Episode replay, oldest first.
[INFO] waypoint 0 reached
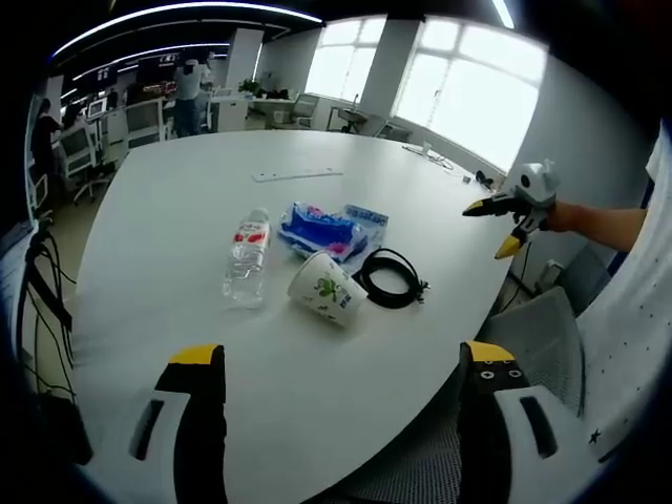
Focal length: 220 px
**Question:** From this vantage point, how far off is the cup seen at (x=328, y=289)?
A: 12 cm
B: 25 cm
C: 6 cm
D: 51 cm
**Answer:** B

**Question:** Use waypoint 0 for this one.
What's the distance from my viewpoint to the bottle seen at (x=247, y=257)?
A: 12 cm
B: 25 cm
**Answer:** B

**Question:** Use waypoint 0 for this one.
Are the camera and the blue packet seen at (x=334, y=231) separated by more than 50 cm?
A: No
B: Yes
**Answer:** A

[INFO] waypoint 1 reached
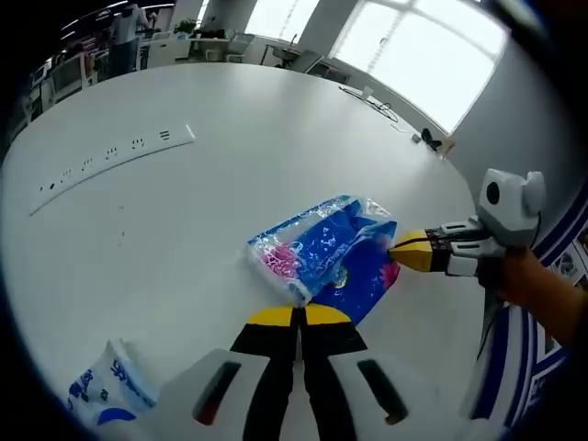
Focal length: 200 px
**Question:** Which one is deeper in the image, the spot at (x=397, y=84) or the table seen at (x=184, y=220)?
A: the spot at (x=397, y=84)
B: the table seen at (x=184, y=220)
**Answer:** A

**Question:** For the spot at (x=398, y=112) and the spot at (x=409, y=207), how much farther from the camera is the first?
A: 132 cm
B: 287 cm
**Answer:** A

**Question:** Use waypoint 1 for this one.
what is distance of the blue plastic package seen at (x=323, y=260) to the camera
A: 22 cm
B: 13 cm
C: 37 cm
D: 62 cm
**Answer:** B

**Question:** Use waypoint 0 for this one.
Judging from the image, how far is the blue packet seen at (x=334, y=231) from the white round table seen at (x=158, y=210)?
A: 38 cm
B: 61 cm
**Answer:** A

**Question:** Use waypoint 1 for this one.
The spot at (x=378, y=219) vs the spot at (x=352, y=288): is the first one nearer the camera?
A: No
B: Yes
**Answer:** A

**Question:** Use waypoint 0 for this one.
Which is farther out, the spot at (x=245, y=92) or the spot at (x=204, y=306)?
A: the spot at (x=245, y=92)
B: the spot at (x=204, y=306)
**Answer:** A

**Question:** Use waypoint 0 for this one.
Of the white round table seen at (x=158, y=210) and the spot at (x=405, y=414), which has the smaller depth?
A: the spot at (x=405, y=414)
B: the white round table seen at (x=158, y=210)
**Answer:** A

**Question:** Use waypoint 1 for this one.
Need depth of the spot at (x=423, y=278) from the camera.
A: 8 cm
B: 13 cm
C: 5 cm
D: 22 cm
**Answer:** D

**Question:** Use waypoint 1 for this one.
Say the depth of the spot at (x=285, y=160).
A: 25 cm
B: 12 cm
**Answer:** A

